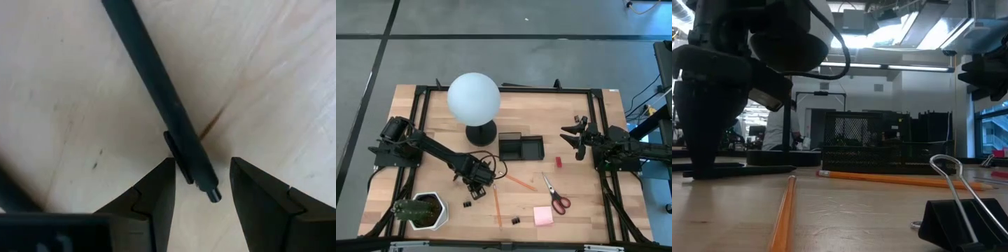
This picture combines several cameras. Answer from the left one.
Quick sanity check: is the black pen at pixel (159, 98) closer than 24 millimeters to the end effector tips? No.
